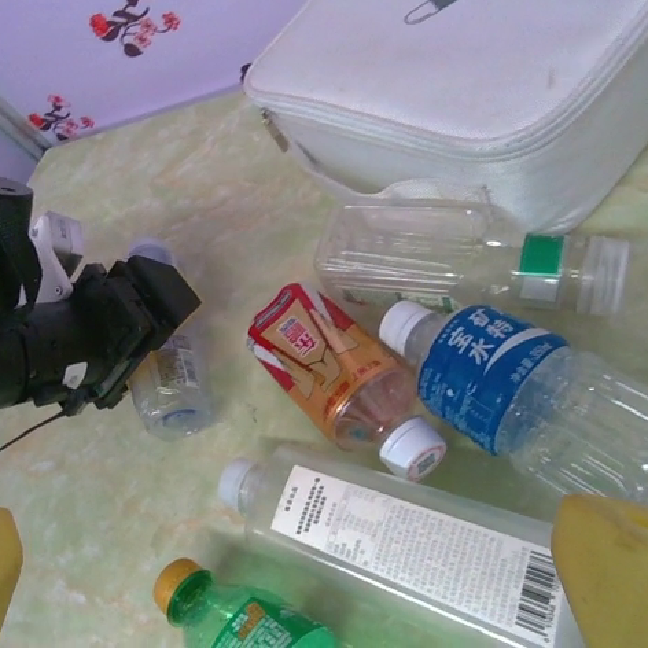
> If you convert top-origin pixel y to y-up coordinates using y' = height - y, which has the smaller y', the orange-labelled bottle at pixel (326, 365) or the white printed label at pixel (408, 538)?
The white printed label.
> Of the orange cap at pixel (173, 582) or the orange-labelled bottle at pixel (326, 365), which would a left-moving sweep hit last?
The orange cap.
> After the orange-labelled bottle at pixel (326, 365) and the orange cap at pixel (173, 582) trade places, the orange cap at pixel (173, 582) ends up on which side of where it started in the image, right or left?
Right.
